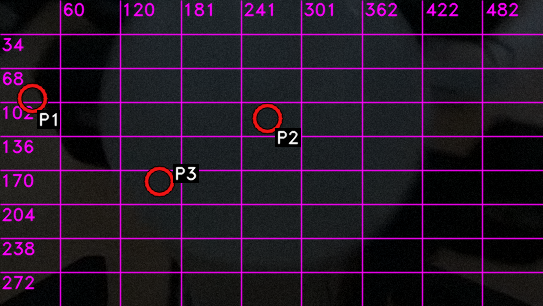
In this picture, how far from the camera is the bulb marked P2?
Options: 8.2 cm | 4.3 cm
8.2 cm
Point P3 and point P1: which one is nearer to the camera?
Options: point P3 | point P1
point P3
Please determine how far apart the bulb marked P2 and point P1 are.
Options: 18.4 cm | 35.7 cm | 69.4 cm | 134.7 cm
35.7 cm
